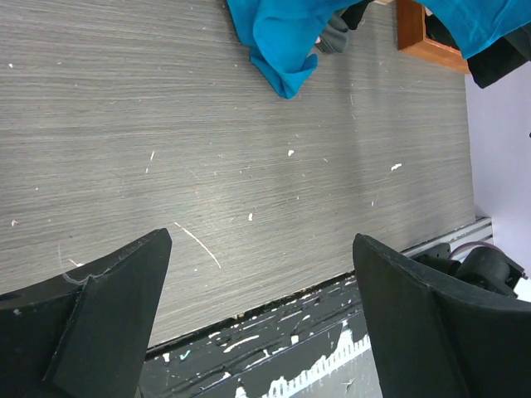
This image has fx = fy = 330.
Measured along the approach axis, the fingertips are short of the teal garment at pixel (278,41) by 12.2 in.
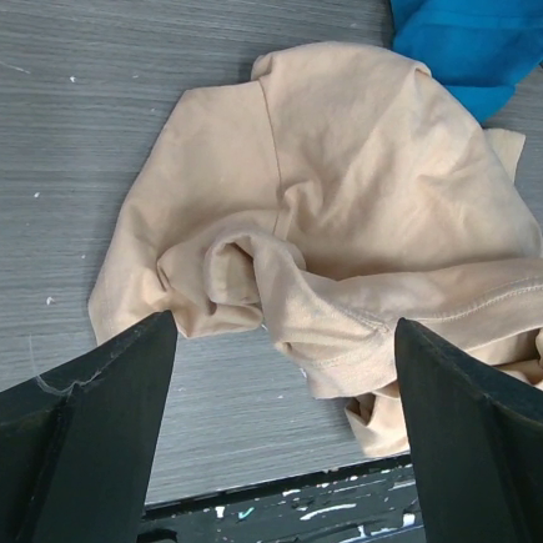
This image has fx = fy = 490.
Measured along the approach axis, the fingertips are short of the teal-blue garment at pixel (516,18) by 10.2 in.
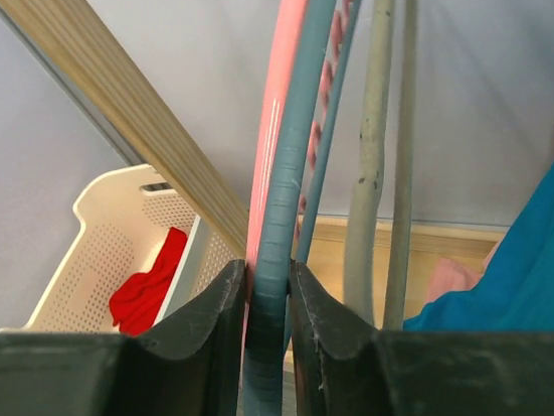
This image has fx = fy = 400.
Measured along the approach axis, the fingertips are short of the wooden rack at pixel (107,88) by 7.4 in.
